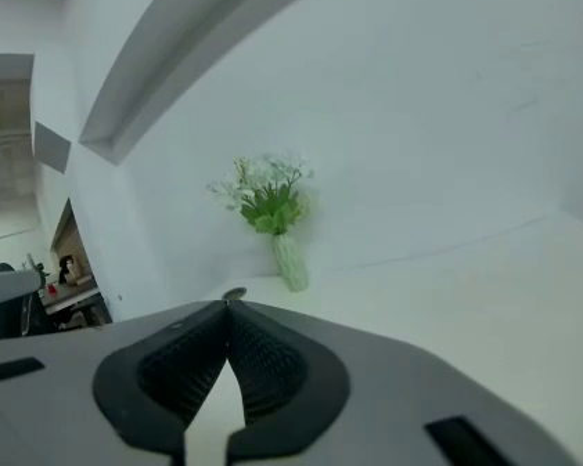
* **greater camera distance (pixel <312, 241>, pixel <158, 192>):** Pixel <158, 192>
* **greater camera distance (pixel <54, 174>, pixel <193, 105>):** Pixel <54, 174>
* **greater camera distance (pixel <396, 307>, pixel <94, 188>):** Pixel <94, 188>
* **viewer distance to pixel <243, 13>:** 33.4 cm
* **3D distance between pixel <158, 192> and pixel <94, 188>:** 38.6 cm
